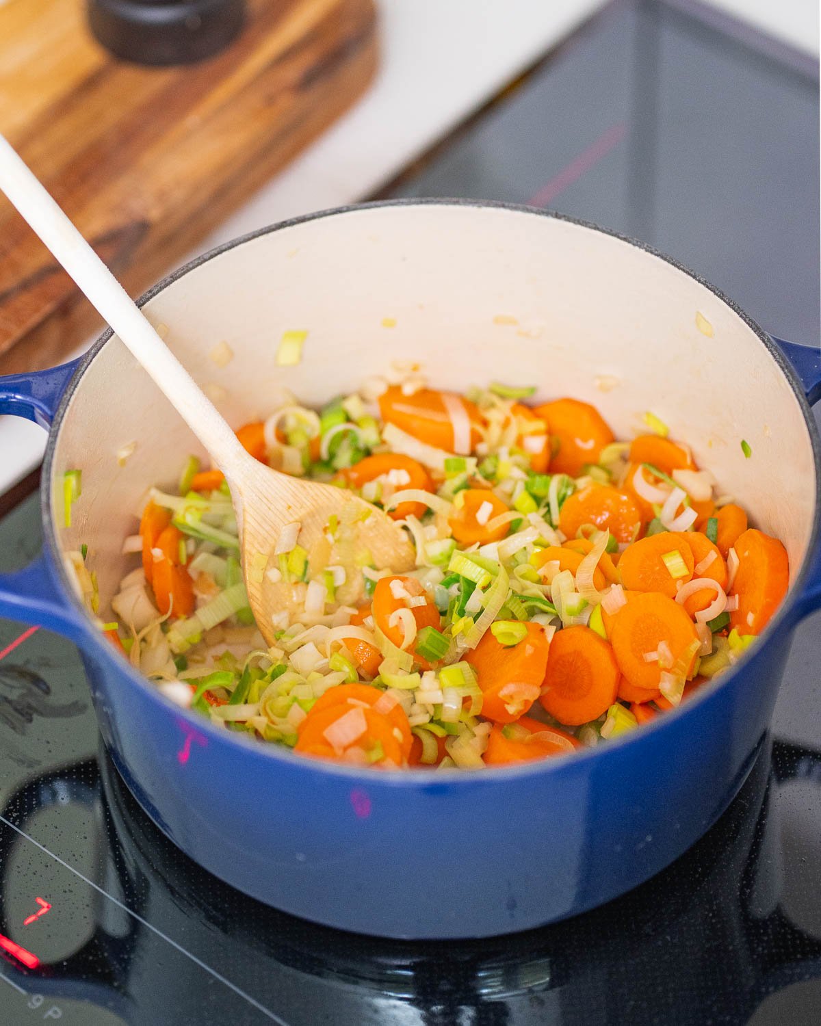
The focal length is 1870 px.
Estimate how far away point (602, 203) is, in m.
0.739
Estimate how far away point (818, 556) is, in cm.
51.8
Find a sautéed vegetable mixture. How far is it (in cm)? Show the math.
Location: (482, 598)
Opposite edges: (92, 603), (785, 562)
Apparent span = sqrt((785 - 92)^2 + (603 - 562)^2) = 694 px
Actual span: about 23.0 cm
Depth = focal length * actual span / apparent span = 1870 * 23.0 / 694 = 62.0 cm
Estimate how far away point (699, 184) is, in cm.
74.2
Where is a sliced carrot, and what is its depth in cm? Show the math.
Location: (428, 416)
Opposite edges: (379, 402), (480, 430)
Apparent span = sqrt((480 - 379)^2 + (430 - 402)^2) = 105 px
Actual span: about 3.8 cm
Depth = focal length * actual span / apparent span = 1870 * 3.8 / 105 = 67.7 cm
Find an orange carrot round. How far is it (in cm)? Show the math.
Location: (359, 698)
Opposite edges: (320, 695), (410, 724)
Apparent span = sqrt((410 - 320)^2 + (724 - 695)^2) = 95 px
Actual span: about 2.8 cm
Depth = focal length * actual span / apparent span = 1870 * 2.8 / 95 = 55.1 cm
